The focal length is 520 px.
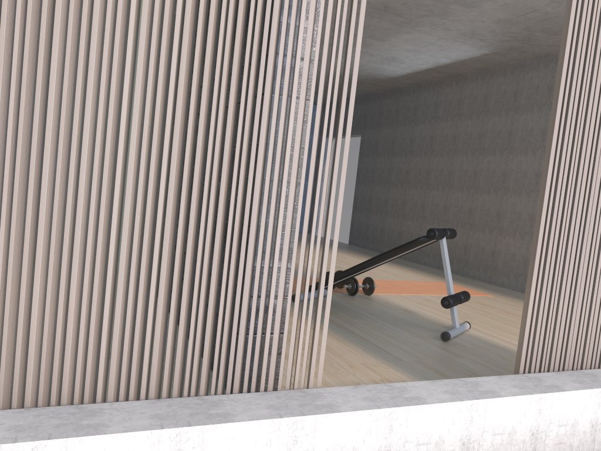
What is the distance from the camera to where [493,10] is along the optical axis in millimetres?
4857

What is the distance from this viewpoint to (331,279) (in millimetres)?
1732

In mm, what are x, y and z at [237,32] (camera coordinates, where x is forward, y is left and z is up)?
(1513, 183, 562)

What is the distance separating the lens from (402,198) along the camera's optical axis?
836cm

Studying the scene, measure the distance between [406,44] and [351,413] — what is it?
5.47 meters

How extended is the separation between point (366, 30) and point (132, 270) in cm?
512

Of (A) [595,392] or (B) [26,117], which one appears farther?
(A) [595,392]

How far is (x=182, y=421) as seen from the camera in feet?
4.54

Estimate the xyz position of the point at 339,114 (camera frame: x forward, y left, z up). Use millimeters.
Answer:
(1702, -128, 364)

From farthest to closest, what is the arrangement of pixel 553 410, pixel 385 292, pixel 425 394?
pixel 385 292, pixel 553 410, pixel 425 394

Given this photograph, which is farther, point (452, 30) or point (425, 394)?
point (452, 30)

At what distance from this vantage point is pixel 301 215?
37.4 ft

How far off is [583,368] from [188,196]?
192cm

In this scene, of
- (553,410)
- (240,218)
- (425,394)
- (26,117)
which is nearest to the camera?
(26,117)

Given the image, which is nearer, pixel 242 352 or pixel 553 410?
pixel 242 352

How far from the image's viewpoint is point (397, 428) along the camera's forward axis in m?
1.65

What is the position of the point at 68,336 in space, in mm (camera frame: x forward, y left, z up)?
(1408, 628, -301)

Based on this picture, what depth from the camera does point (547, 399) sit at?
1937mm

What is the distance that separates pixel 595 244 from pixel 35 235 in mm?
2189

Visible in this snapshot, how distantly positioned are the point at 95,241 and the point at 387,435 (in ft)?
3.47

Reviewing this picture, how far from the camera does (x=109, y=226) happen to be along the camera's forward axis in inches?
57.2

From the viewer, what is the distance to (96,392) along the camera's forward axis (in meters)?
1.50

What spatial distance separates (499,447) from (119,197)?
1.55 metres
